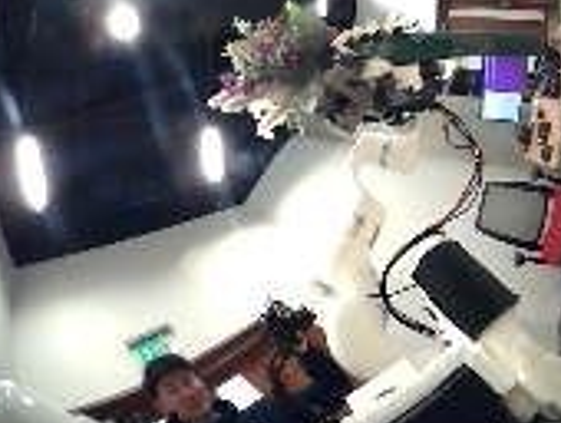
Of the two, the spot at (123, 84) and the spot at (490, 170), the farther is the spot at (123, 84).
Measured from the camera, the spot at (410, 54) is 0.2 m away.
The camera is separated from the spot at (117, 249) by 2.6 m.
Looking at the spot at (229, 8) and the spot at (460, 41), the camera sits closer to the spot at (460, 41).
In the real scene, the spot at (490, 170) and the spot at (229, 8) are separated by 3.3 m, point to point.
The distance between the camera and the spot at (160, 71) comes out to 2.2 m.
